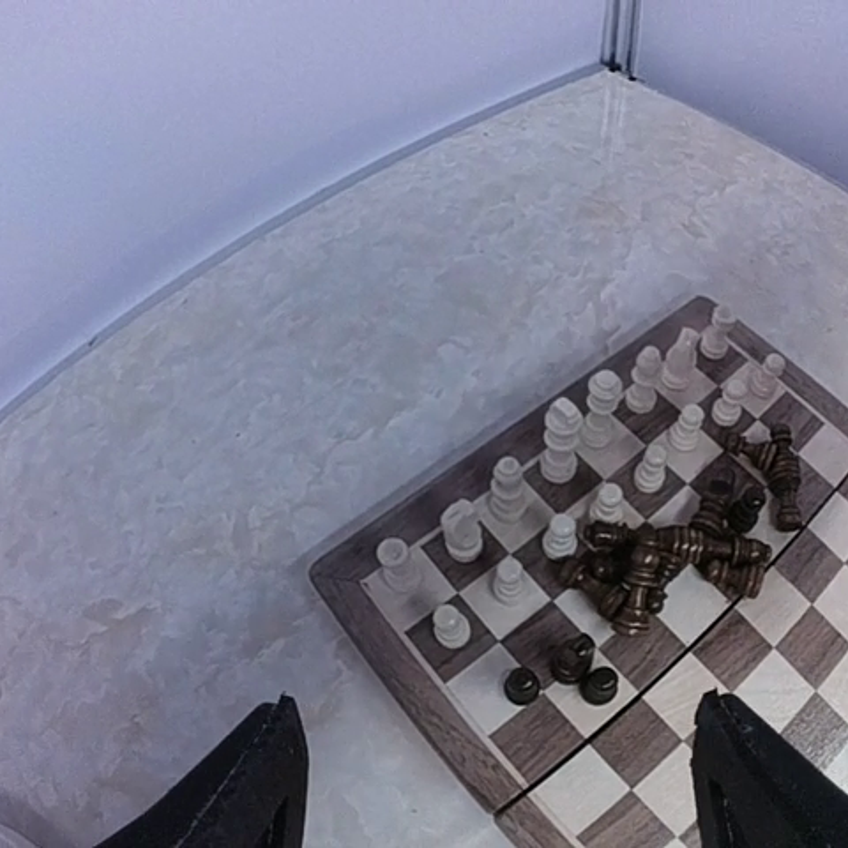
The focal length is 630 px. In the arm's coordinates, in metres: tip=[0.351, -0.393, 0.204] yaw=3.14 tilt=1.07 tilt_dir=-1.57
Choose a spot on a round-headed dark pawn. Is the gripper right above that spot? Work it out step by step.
Round-headed dark pawn: pixel (571, 661)
Going straight down, the gripper lands at: (502, 780)
Offset right in the image ≈ 0.028 m
Offset up in the image ≈ 0.043 m
Image right, in the arm's axes = (cos(yaw), sin(yaw)) = (cos(3.14), sin(3.14)) = (-1.000, 0.002)
Image up, in the arm's axes = (-sin(yaw), cos(yaw)) = (-0.002, -1.000)
Move = offset right · image right + offset up · image up = 0.028 · (-1.000, 0.002) + 0.043 · (-0.002, -1.000) = (-0.028, -0.043) m
Goal = tip + move = (0.351, -0.393) + (-0.028, -0.043) = (0.323, -0.436) m
Distance to move = √((-0.028)² + (-0.043)²) = 0.051 m
Lined up (within 0.02 m)? 0.051 ≥ 0.02, so no
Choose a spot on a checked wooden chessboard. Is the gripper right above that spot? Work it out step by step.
Checked wooden chessboard: pixel (827, 654)
Going straight down, the gripper lands at: (502, 780)
Offset right in the image ≈ 0.155 m
Offset up in the image ≈ 0.041 m
Image right, in the arm's axes = (cos(yaw), sin(yaw)) = (cos(3.14), sin(3.14)) = (-1.000, 0.002)
Image up, in the arm's axes = (-sin(yaw), cos(yaw)) = (-0.002, -1.000)
Move = offset right · image right + offset up · image up = 0.155 · (-1.000, 0.002) + 0.041 · (-0.002, -1.000) = (-0.155, -0.041) m
Goal = tip + move = (0.351, -0.393) + (-0.155, -0.041) = (0.196, -0.434) m
Distance to move = √((-0.155)² + (-0.041)²) = 0.160 m
Lined up (within 0.02 m)? 0.160 ≥ 0.02, so no
